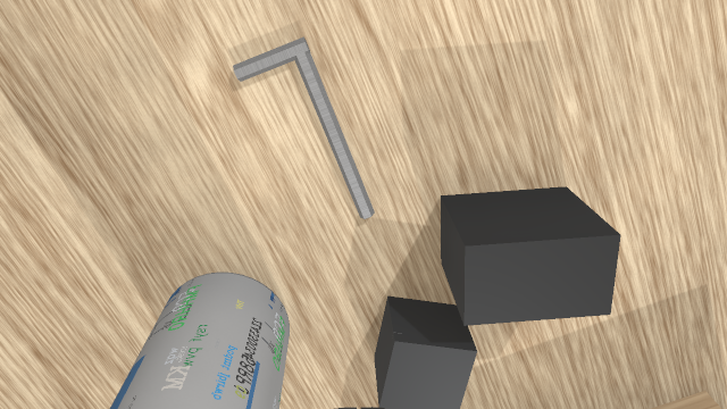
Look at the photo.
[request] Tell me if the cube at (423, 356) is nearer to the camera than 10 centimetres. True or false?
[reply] False
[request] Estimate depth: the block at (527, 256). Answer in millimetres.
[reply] 177
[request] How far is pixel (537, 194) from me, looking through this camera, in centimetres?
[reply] 21.2
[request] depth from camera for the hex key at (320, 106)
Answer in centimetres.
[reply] 19.7
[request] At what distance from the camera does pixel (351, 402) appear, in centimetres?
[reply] 25.4
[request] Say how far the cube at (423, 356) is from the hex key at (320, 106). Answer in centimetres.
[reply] 10.1
